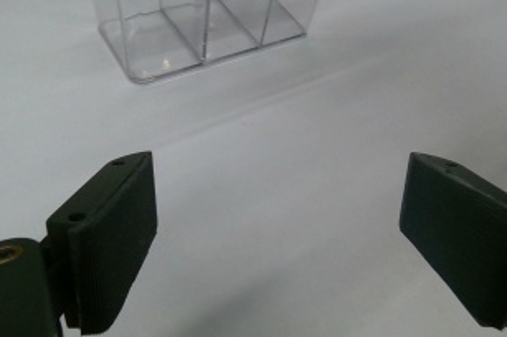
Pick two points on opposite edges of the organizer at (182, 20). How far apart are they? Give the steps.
Physical size ≈ 13.0 cm
Opposite edges: (99, 28), (306, 28)
Size in pixels = 306 − 99 = 207 px
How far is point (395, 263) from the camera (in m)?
0.17
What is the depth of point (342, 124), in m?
0.21
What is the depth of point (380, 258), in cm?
16.6
